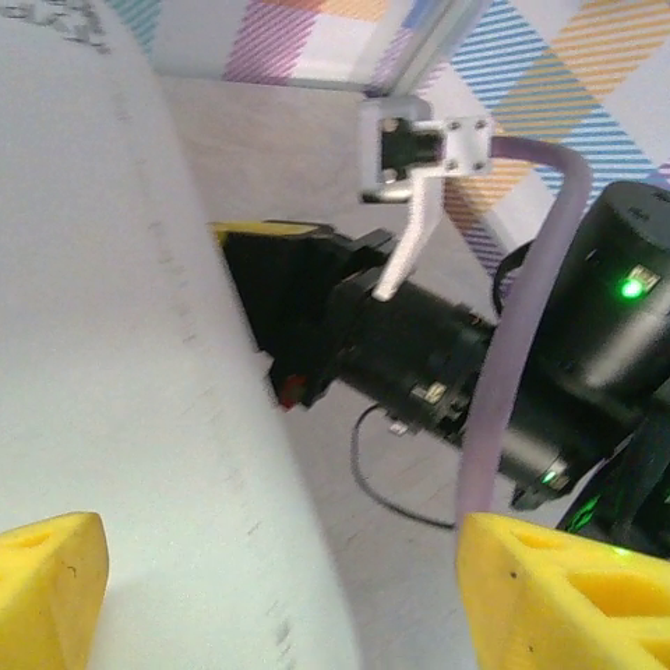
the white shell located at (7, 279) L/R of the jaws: left
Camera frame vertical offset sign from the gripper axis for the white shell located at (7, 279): up
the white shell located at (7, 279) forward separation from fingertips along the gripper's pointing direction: 2.0 in
